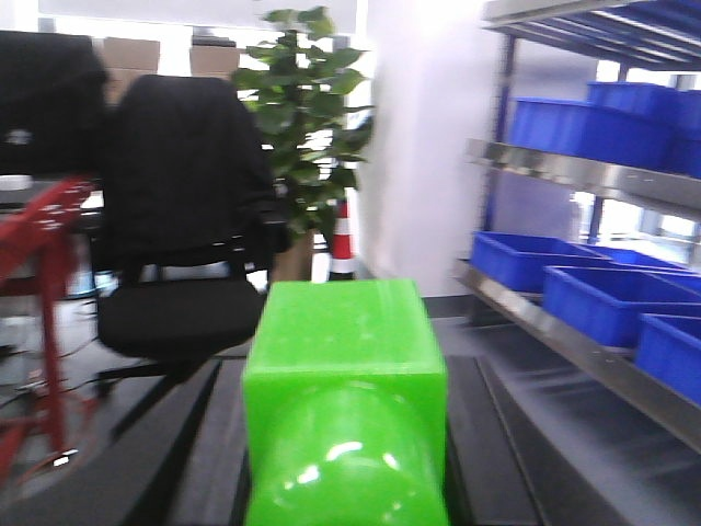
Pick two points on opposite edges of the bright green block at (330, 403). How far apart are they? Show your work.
True size ≈ 3.0 cm
Edge pixels: (246, 405), (446, 402)
Apparent size = √((446 − 246)² + (405 − 402)²) = 200 px
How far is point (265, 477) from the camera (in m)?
0.074
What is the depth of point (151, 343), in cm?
161.3
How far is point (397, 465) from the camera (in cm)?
7.1
